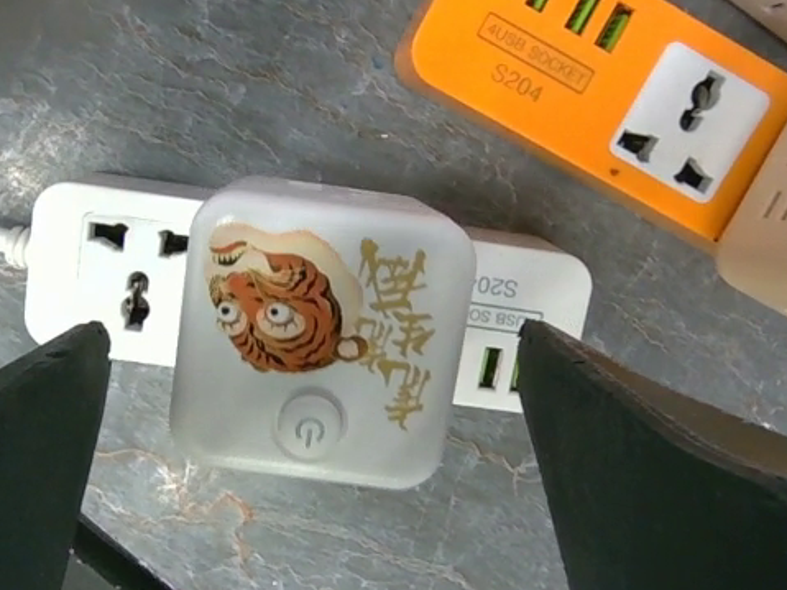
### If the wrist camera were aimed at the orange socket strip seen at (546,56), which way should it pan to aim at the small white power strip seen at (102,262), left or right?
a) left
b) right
a

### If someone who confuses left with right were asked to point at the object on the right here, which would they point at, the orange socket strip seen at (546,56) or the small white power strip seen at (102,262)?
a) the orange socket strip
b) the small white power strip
b

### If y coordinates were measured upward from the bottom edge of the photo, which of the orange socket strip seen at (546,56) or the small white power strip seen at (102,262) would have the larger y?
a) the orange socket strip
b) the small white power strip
a

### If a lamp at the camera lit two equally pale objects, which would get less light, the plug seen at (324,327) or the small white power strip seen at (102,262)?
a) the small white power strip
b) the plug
a

